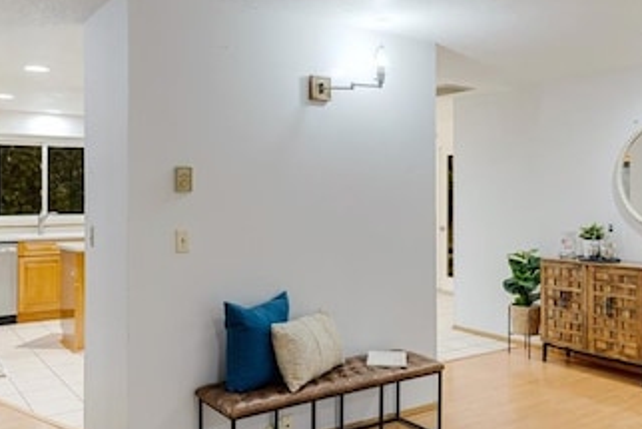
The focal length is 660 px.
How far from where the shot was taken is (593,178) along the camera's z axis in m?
5.24

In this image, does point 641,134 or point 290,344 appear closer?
point 290,344

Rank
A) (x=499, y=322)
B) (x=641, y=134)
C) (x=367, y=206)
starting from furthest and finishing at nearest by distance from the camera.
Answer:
(x=499, y=322)
(x=641, y=134)
(x=367, y=206)

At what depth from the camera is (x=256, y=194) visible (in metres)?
3.40

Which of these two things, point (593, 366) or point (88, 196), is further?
point (593, 366)

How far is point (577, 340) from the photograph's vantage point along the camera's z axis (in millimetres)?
5025

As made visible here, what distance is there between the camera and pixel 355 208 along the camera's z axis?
3.77m

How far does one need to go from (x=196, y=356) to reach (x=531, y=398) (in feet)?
7.69

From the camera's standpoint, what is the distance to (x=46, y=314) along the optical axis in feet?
23.0

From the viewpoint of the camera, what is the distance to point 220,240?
3.30 m

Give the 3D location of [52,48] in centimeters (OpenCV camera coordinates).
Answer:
(-176, -109, 434)

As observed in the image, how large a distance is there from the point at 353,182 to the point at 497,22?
119 centimetres

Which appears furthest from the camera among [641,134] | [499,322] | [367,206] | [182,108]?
[499,322]

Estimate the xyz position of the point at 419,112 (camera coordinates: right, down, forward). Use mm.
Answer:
(607, -625, 4001)

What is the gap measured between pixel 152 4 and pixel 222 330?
1595 millimetres

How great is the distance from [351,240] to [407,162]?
612 mm

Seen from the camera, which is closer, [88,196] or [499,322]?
[88,196]

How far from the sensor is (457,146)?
21.3 feet

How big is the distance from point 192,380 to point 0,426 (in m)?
1.48

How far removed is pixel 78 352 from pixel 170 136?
3.26 m

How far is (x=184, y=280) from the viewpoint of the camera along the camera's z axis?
125 inches

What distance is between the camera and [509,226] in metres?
5.95

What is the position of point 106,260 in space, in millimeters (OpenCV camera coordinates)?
(-1051, 222, 3289)
